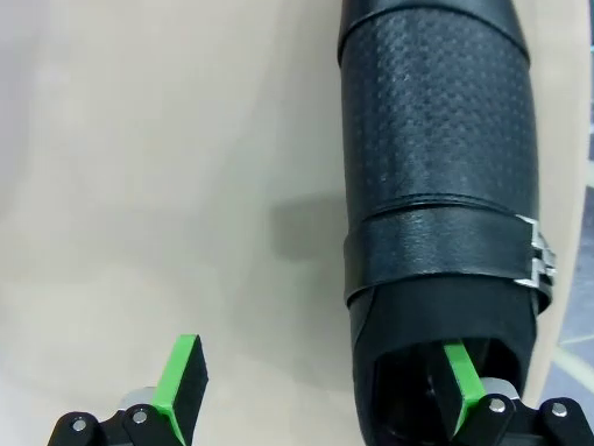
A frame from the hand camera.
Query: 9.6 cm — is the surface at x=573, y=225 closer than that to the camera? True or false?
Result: false
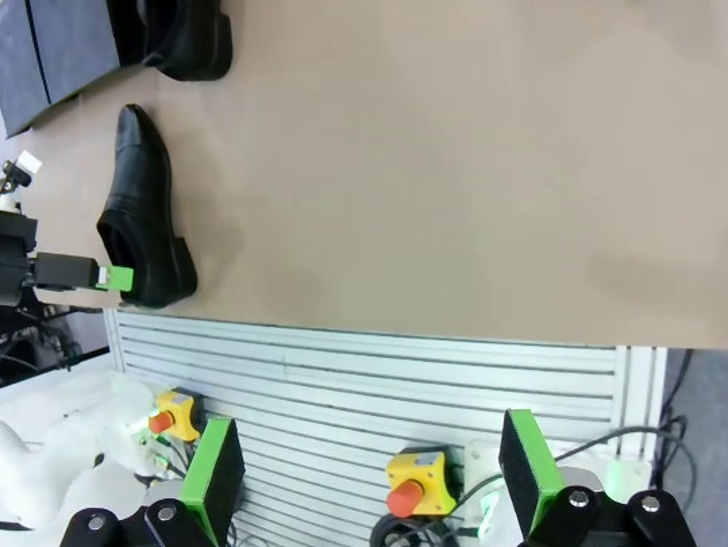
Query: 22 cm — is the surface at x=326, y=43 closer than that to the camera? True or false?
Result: false
